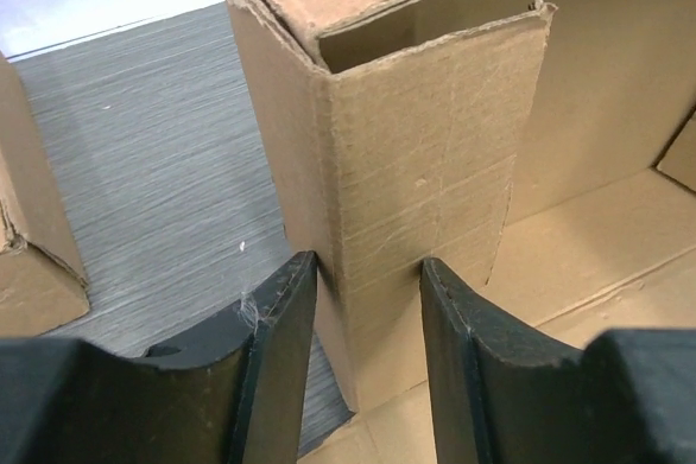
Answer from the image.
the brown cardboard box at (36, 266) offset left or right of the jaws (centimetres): left: 14.8
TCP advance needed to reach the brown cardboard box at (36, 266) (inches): 1.1
